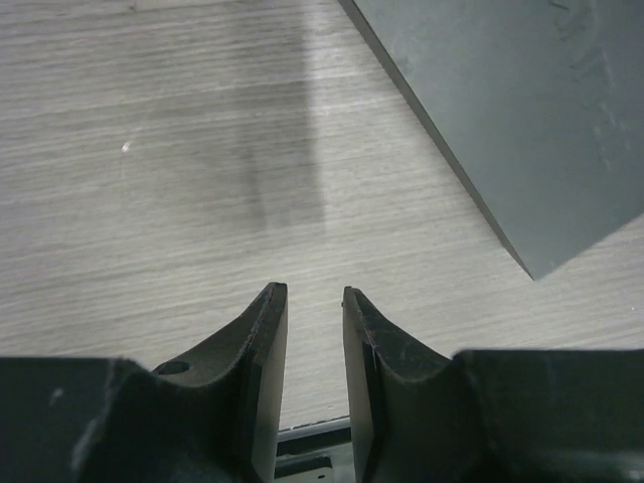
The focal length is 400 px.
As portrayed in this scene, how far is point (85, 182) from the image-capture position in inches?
5.54

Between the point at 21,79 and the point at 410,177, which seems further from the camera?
the point at 410,177

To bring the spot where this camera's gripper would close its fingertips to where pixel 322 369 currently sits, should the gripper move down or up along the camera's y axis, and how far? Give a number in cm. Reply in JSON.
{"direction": "down", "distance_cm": 5.8}

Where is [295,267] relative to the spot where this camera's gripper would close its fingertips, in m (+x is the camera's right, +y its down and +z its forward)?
(-0.010, -0.007, 0.036)

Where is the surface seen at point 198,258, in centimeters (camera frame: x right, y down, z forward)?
(-5.4, 0.6, 17.1)

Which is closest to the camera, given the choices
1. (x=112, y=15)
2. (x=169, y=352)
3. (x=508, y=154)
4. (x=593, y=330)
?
(x=112, y=15)

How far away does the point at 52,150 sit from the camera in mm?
132

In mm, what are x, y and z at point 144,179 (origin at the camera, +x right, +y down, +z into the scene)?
(-66, -24, 144)

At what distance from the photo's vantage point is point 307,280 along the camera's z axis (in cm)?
19.2

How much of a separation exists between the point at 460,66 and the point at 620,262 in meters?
0.192

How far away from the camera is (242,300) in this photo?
19.1cm

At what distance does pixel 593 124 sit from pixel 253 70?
120mm

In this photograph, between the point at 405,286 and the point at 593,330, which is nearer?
the point at 405,286

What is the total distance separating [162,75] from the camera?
0.125 meters

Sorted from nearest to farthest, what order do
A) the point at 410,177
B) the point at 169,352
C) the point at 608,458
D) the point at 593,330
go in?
the point at 608,458 → the point at 410,177 → the point at 169,352 → the point at 593,330

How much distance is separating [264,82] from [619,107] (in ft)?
0.405

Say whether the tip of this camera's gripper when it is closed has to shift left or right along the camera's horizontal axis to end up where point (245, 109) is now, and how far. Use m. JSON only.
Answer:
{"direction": "left", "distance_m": 0.024}

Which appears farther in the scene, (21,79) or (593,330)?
(593,330)

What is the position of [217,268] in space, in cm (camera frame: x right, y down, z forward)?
(-4.7, 1.1, 17.6)

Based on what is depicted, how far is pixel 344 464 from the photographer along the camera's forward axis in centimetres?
32.7

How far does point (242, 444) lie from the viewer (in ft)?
0.204

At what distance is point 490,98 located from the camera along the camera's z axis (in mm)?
126

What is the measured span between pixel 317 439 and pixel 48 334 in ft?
0.673

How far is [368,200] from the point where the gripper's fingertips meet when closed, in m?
0.049

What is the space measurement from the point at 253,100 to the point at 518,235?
121 mm

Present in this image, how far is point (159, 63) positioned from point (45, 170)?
5.6 centimetres

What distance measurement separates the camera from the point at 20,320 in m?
0.172
